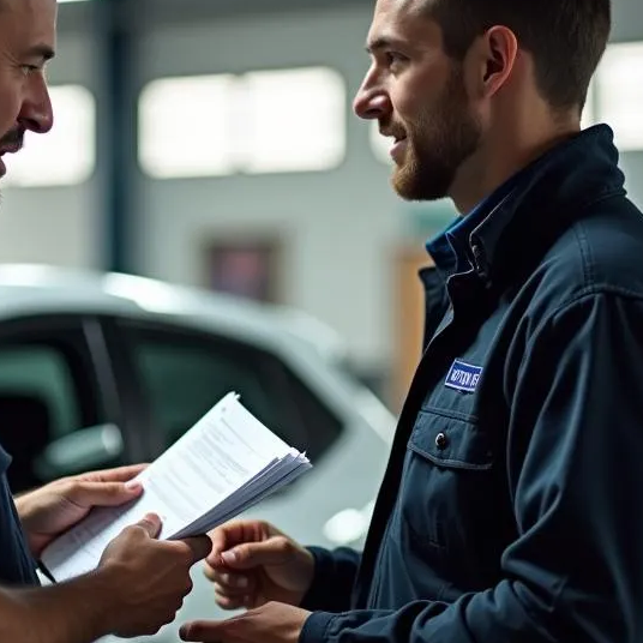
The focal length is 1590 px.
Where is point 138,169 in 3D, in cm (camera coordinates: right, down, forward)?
(-166, -138, 1442)

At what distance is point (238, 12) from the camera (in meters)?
13.8

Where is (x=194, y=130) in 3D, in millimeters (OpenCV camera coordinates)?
(-1139, -1721, 14306)

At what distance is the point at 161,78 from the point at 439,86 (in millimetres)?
12683

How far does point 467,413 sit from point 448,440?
0.12 ft

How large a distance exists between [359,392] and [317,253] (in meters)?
10.1

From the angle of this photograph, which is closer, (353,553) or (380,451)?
(353,553)

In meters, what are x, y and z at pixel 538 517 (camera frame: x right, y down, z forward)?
(0.20, 0.18, 1.47)

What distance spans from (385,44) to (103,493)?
63 cm

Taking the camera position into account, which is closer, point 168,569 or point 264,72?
point 168,569

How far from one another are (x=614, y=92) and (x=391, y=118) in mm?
11192

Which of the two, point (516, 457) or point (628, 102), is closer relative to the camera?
point (516, 457)

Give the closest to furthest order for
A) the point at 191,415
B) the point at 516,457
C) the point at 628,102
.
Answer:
the point at 516,457 < the point at 191,415 < the point at 628,102

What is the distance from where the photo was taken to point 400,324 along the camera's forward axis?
44.7 ft

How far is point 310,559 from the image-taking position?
6.51 ft

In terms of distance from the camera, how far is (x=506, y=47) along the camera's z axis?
5.60 feet

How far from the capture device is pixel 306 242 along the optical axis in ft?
46.2

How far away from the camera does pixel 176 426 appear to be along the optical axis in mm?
3499

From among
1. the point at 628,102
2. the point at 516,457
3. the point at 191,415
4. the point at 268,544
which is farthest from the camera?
the point at 628,102

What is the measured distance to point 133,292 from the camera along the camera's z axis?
3571 millimetres

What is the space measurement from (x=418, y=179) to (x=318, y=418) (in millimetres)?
2060

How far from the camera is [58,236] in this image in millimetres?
14911

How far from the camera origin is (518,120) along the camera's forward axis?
1730 mm
